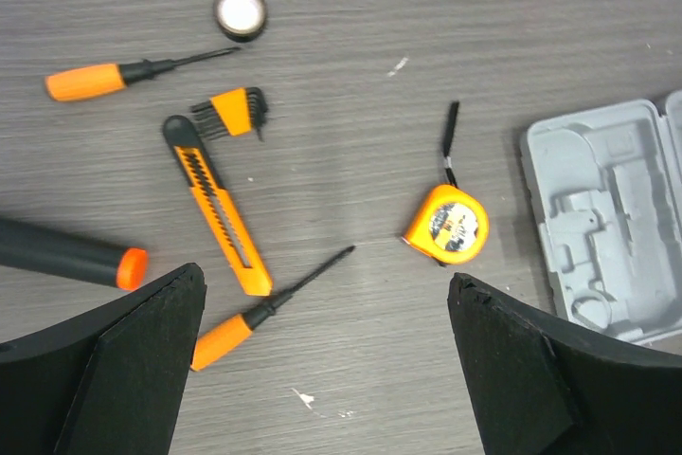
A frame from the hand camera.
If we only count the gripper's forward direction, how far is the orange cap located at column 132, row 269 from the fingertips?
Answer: 3.5 in.
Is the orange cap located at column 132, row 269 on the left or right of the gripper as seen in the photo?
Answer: Left.
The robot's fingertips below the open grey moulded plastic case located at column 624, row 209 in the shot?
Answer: Yes.
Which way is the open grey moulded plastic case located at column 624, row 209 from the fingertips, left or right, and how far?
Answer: Right: 10.0 in.
